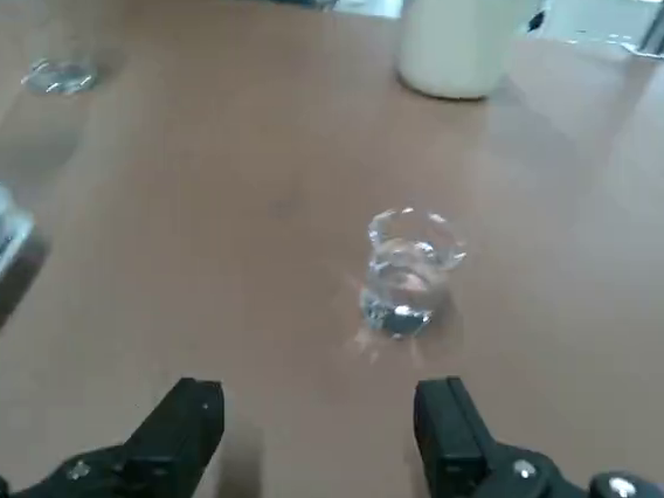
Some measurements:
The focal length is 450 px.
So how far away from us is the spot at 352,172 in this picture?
15.0 inches.
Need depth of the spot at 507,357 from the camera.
10.1 inches.
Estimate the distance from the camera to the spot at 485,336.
10.5 inches.
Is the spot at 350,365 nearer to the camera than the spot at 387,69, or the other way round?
The spot at 350,365.
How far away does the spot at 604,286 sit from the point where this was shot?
12.2 inches.
